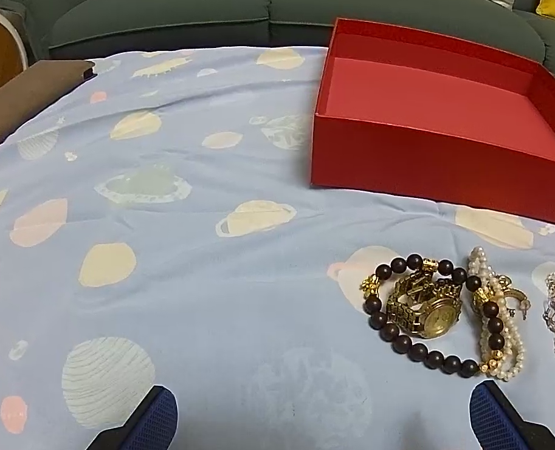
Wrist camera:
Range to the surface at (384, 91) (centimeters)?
32.8 cm
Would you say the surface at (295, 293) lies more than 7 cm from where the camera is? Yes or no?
yes
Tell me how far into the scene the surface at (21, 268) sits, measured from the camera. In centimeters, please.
19.3 cm
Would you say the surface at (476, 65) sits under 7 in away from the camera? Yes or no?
no
